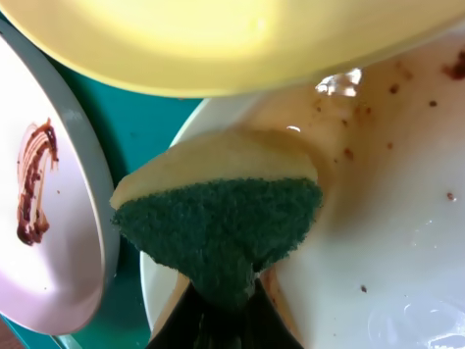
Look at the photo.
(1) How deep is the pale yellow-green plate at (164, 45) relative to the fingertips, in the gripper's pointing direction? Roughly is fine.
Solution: 0.04 m
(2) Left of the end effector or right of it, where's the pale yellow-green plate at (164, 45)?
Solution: left
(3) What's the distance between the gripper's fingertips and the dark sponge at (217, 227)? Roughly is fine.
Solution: 0.03 m
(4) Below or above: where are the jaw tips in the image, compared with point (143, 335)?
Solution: above
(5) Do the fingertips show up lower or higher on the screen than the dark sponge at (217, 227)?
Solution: lower
